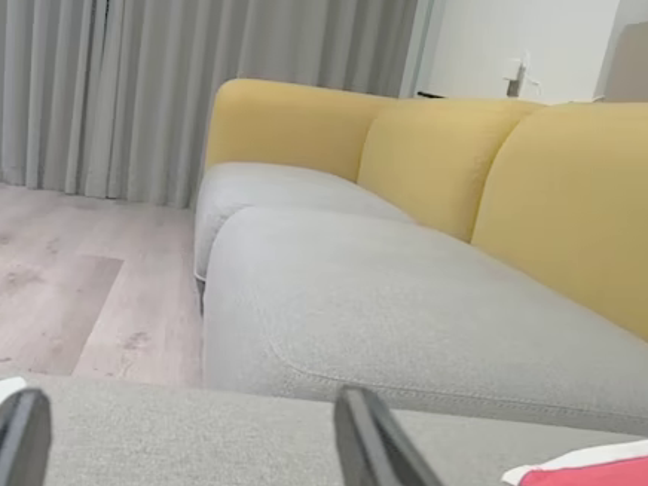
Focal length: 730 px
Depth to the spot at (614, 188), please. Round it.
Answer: Approx. 4 ft.
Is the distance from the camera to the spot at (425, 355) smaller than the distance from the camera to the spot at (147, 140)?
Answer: Yes.
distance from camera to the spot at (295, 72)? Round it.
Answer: Approx. 13 ft.
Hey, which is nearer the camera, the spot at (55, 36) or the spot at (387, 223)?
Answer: The spot at (387, 223).
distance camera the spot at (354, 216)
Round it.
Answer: Approx. 6 ft.
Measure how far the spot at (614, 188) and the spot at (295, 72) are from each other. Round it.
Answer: Approx. 9 ft.
